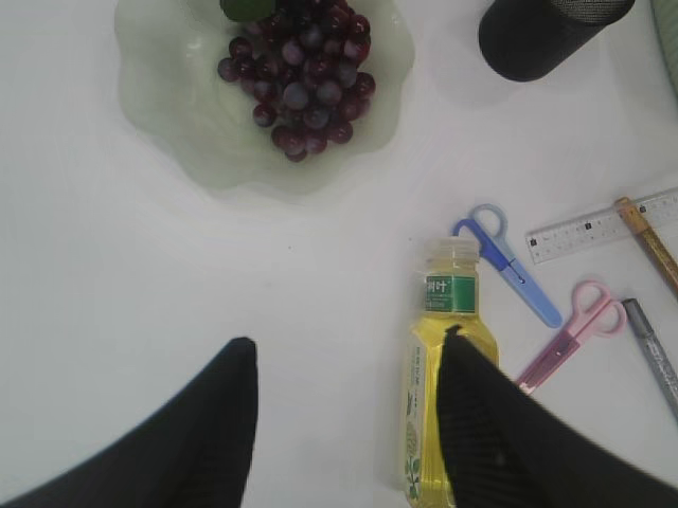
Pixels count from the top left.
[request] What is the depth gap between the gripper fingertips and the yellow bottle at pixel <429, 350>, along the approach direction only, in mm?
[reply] 226 millimetres
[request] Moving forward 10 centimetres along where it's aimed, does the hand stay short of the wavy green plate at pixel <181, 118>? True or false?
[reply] true
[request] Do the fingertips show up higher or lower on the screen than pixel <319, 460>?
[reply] higher
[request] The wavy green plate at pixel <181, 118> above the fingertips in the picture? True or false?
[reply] true
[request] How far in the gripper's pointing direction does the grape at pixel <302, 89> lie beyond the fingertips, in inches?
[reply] 11.2 inches
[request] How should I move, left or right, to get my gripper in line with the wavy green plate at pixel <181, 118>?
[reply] left
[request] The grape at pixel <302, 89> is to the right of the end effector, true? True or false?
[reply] false
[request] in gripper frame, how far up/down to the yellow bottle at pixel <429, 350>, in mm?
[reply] down 142 millimetres
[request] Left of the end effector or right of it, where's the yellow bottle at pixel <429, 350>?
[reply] right
